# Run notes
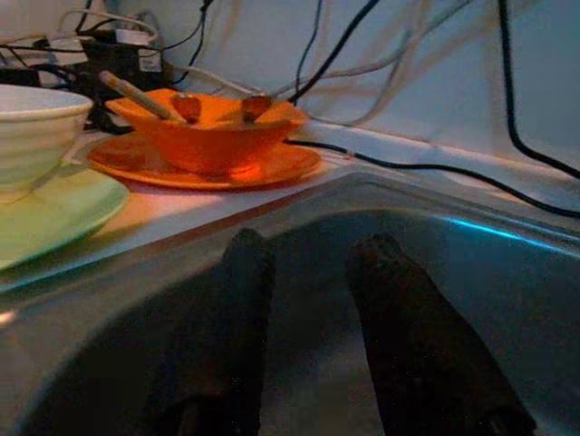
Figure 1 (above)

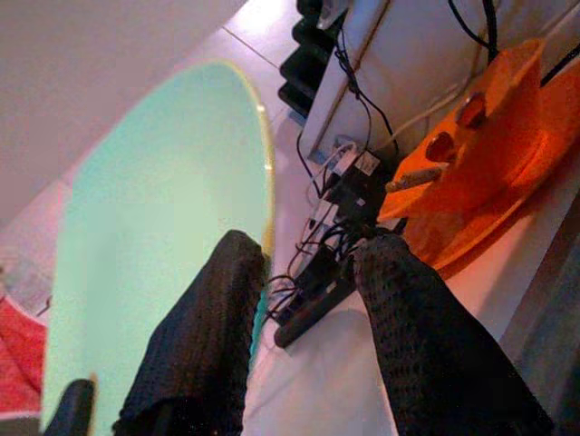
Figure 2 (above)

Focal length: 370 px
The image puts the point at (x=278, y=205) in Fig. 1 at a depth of two hundred ninety-nine millimetres.
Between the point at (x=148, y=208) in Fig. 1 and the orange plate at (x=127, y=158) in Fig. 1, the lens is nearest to the point at (x=148, y=208) in Fig. 1.
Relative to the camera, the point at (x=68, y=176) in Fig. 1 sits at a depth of two hundred eighty-seven millimetres.
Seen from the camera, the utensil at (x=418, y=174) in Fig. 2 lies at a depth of two hundred forty-five millimetres.
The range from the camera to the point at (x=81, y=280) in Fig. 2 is two hundred forty-five millimetres.
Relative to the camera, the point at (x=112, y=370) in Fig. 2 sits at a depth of two hundred three millimetres.
